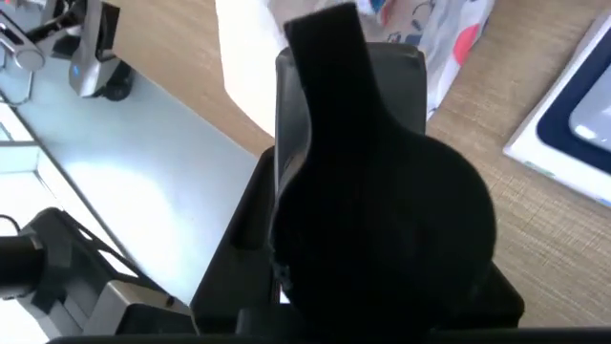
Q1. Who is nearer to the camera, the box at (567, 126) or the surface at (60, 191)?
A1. The box at (567, 126)

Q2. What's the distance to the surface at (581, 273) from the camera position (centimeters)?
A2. 21.7 cm

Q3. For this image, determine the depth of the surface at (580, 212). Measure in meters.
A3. 0.216 m

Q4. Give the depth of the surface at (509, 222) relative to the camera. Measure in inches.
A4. 9.3 in

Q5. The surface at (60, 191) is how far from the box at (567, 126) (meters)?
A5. 2.480 m

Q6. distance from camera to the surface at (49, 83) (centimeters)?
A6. 208.9 cm

